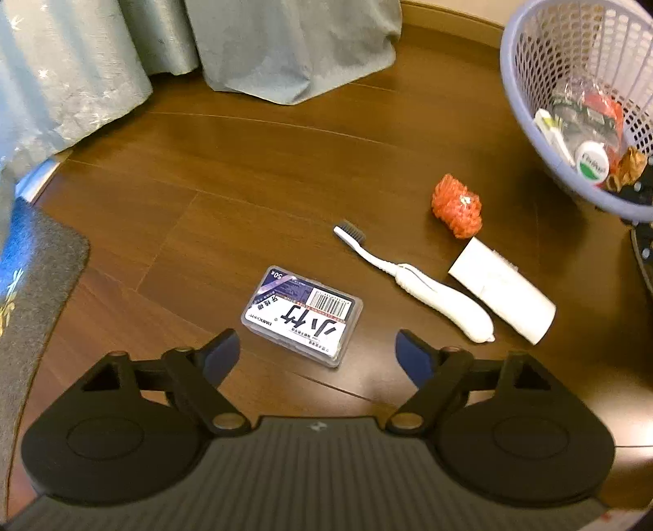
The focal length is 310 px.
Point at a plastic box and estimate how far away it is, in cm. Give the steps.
Location: (301, 314)
Opposite edges: (287, 348), (315, 281)
Span in the image = √((315 − 287)² + (348 − 281)²) = 73 px
Actual span ≈ 6.0 cm
Distance from the camera = focal length × actual span ÷ span in the image = 310 × 6.0 ÷ 73 = 25.5 cm
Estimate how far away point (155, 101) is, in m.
0.47
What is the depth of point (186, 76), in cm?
49.5
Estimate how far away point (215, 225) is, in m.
0.32
